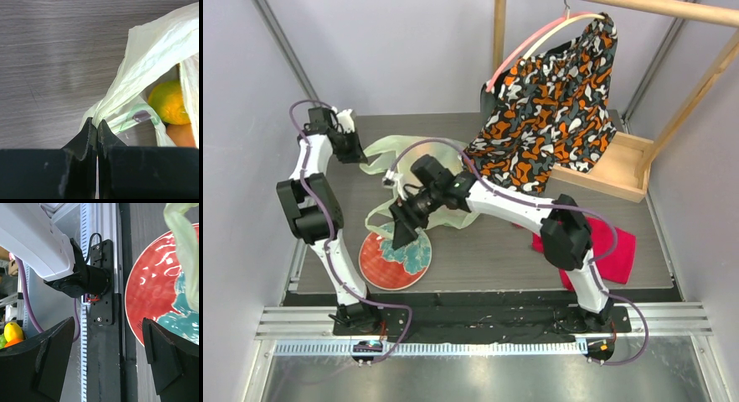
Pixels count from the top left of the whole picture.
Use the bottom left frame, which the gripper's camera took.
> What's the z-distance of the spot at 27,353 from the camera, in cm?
~6.9 cm
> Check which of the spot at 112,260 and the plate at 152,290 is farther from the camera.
the spot at 112,260
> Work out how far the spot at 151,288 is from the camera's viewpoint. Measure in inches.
~11.3 in
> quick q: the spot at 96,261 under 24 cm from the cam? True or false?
false
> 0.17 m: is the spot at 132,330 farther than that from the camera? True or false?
true
